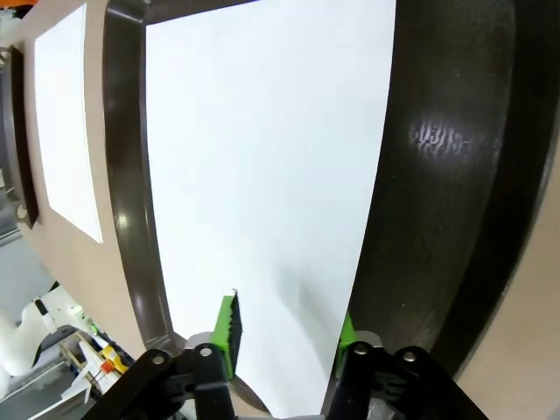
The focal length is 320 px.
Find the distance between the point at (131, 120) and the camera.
229 mm.
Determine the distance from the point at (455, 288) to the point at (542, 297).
Close to 47 mm.
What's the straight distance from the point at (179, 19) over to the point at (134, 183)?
140 mm or so.
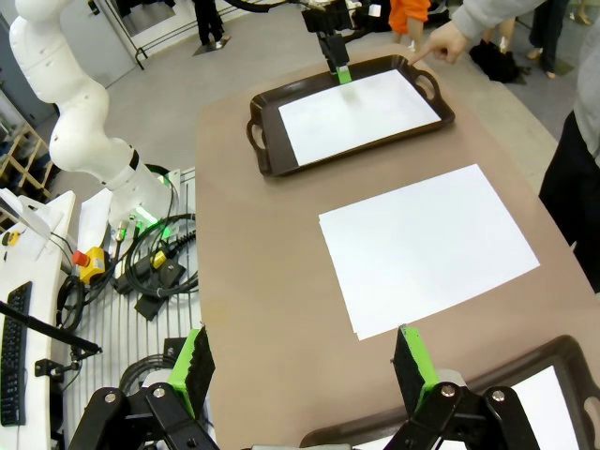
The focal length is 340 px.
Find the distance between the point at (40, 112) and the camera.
3481 mm.
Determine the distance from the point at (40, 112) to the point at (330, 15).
Close to 4888 mm.
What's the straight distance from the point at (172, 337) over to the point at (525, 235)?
699 mm or so.
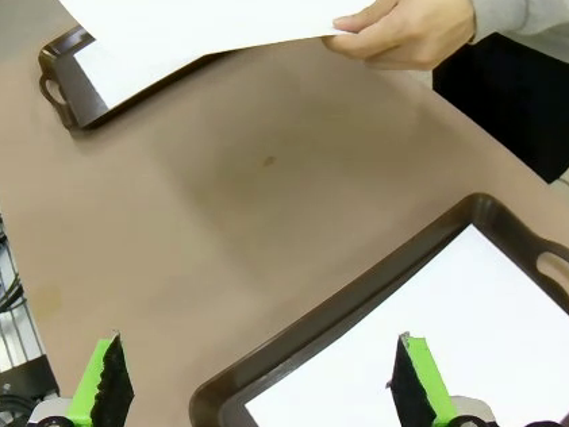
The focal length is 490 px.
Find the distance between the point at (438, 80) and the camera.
850 mm.
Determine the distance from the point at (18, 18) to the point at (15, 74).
Close to 2425 mm.
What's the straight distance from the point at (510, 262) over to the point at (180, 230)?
378 mm or so.
